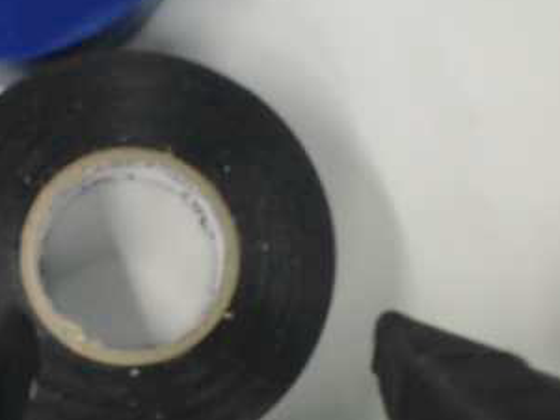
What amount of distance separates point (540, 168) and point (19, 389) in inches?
4.86

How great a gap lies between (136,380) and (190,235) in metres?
0.03

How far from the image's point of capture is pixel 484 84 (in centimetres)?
23.7

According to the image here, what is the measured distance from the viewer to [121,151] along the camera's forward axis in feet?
0.68

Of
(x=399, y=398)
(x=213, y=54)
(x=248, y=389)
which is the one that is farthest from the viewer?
(x=213, y=54)

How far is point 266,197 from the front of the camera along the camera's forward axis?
0.21 metres

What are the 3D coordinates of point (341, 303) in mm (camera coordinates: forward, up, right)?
(228, -18, 12)

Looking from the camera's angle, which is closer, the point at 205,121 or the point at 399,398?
the point at 399,398

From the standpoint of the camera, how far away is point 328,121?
232mm

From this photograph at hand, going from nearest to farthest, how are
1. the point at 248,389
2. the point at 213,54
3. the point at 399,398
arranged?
the point at 399,398 < the point at 248,389 < the point at 213,54

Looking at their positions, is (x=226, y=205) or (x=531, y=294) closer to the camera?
(x=226, y=205)

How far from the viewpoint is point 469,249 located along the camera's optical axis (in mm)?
233

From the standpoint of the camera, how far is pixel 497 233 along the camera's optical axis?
234 mm

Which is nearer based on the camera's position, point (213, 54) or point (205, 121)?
point (205, 121)

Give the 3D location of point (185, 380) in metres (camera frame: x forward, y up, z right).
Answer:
(0.203, -0.029, -0.016)

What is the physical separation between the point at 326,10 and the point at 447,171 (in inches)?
1.52

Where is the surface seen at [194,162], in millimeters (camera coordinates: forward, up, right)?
(209, 8, -15)

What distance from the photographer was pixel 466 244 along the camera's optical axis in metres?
0.23

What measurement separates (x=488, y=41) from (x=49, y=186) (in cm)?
9.1

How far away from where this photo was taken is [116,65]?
8.20 inches

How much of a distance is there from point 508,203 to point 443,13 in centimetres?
3.9

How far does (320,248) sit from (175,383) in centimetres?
3.4

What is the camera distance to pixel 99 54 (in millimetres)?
208
